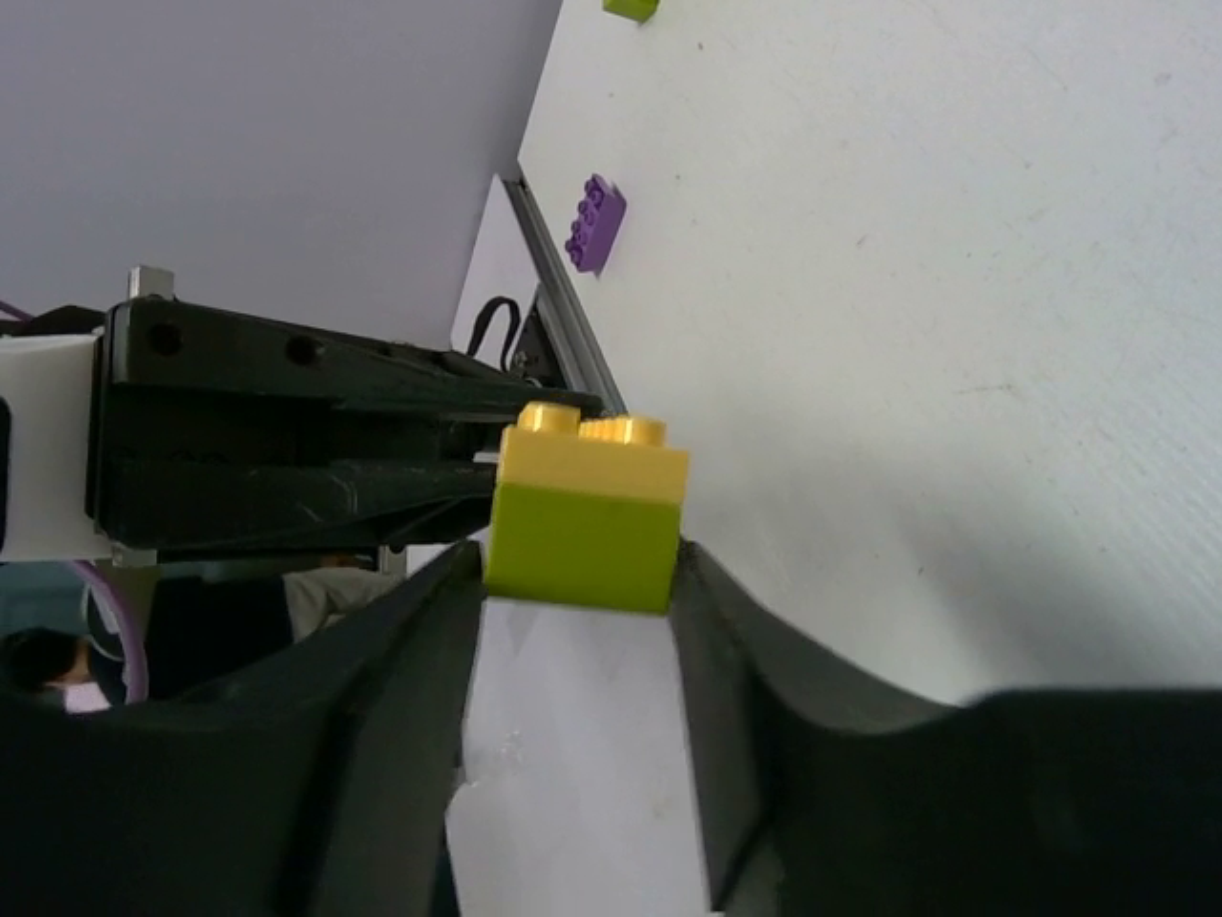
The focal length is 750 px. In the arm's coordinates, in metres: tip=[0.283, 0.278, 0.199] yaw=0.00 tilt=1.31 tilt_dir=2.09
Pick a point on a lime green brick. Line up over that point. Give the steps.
Lime green brick: at (566, 549)
Going straight down, the gripper lands at: (1107, 554)
Error right in the image: about 0.020 m, ignoring height (the point only appears left of the landing spot because of the viewpoint)
Error up in the image: about 0.001 m
Image right, in the arm's axes = (cos(yaw), sin(yaw)) = (cos(0.00), sin(0.00)) = (1.000, 0.000)
Image up, in the arm's axes = (-sin(yaw), cos(yaw)) = (0.000, 1.000)
Move = error right * image right + error up * image up = 0.020 * (1.000, 0.000) + 0.001 * (0.000, 1.000) = (0.020, 0.001) m
Goal = tip + move = (0.283, 0.278) + (0.020, 0.001) = (0.303, 0.279) m
Distance to move = sqrt(0.020^2 + 0.001^2) = 0.02002 m
Lined up already (within 0.02 m)? 0.02002 >= 0.02, so no
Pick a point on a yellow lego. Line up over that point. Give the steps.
Yellow lego: at (587, 505)
Going straight down, the gripper lands at: (1107, 554)
Error right in the image: about 0.023 m, ignoring height (the point only appears left of the landing spot because of the viewpoint)
Error up in the image: about 0.008 m
Image right, in the arm's axes = (cos(yaw), sin(yaw)) = (cos(0.00), sin(0.00)) = (1.000, 0.000)
Image up, in the arm's axes = (-sin(yaw), cos(yaw)) = (0.000, 1.000)
Move = error right * image right + error up * image up = 0.023 * (1.000, 0.000) + 0.008 * (0.000, 1.000) = (0.023, 0.008) m
Goal = tip + move = (0.283, 0.278) + (0.023, 0.008) = (0.306, 0.286) m
Distance to move = sqrt(0.023^2 + 0.008^2) = 0.024 m
Lined up already (within 0.02 m)? 0.024 >= 0.02, so no
